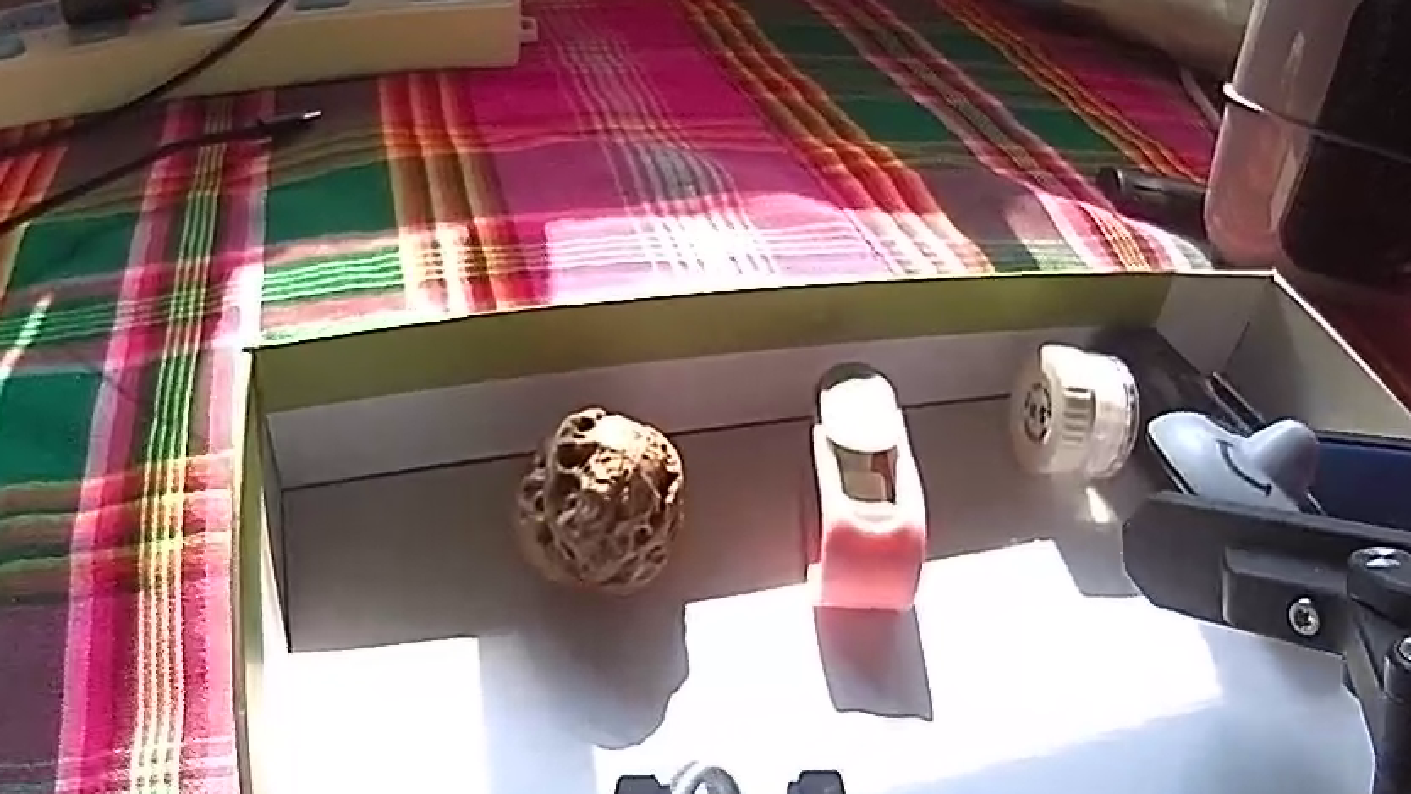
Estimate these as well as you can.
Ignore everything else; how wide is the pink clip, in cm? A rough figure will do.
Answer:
2
